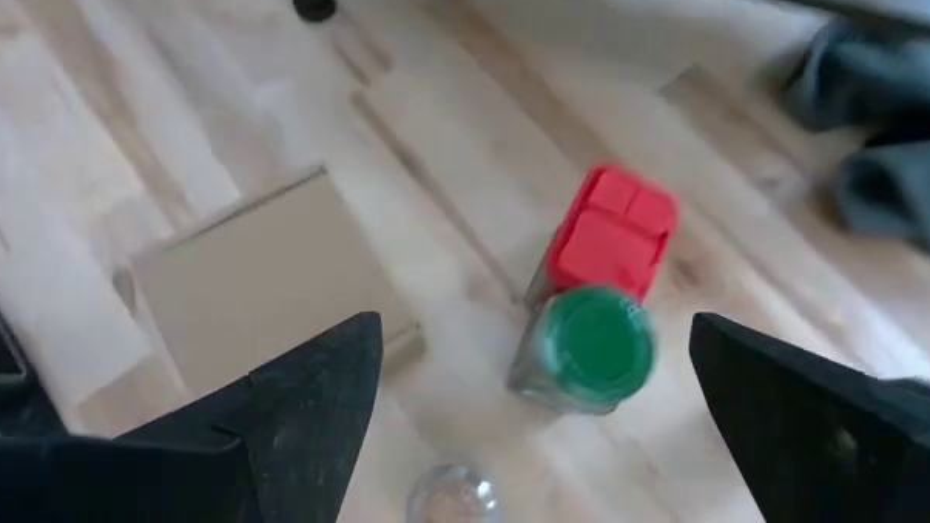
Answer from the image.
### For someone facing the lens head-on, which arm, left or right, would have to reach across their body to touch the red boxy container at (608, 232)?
right

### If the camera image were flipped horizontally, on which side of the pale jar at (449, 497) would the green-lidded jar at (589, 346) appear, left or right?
left

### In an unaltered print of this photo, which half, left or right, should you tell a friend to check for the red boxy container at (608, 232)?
right

